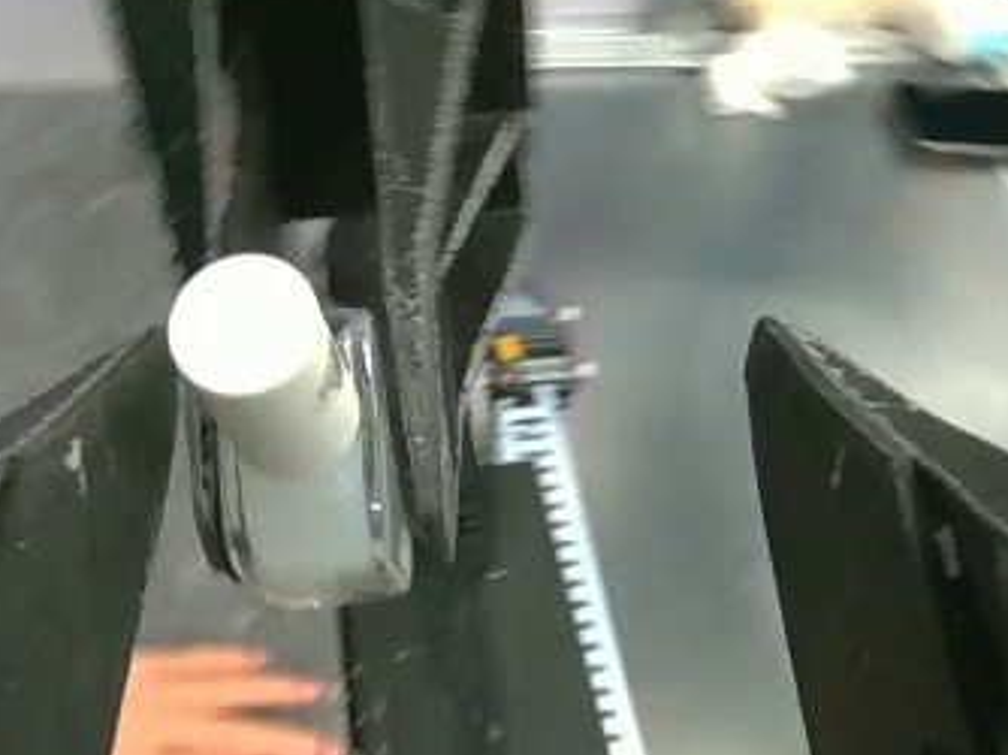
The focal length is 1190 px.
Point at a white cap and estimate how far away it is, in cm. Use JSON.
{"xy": [255, 351], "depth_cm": 12.1}
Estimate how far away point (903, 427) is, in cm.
10.7
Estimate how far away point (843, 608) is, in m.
0.111
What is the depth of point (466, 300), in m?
0.184
